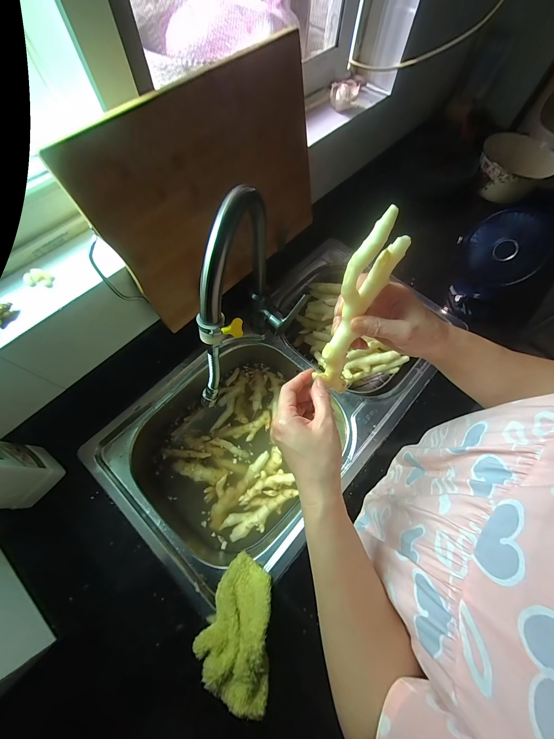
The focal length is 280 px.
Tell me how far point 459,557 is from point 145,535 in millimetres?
460

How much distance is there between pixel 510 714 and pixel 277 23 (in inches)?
43.96

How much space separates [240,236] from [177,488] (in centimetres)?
53.9

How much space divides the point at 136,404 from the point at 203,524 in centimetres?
28.3

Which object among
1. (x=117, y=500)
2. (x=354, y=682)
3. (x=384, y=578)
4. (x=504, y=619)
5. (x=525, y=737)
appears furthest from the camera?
(x=117, y=500)

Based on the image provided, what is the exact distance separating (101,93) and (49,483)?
570 millimetres

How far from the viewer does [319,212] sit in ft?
2.881

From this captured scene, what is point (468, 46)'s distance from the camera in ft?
2.087

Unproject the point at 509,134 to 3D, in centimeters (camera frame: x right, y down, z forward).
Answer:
(58.4, -58.8, 70.4)

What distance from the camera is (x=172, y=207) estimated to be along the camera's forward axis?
15.74 inches

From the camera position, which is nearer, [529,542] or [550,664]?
[550,664]

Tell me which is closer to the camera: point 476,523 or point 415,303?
point 476,523

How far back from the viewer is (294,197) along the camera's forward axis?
0.577 m

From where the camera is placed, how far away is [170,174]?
1.254 ft

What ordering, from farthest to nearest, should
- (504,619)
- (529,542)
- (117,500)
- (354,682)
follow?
(117,500), (354,682), (529,542), (504,619)

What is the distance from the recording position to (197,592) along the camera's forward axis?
442mm

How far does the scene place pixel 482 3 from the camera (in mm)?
524

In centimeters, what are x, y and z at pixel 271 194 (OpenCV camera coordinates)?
(-1.1, -33.5, 53.8)

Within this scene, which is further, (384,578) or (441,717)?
(384,578)

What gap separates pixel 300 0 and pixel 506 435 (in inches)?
62.85

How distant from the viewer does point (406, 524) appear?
0.303 m

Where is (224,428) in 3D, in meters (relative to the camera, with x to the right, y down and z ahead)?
(-0.124, 0.138, 0.661)

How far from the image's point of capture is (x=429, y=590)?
0.216 m
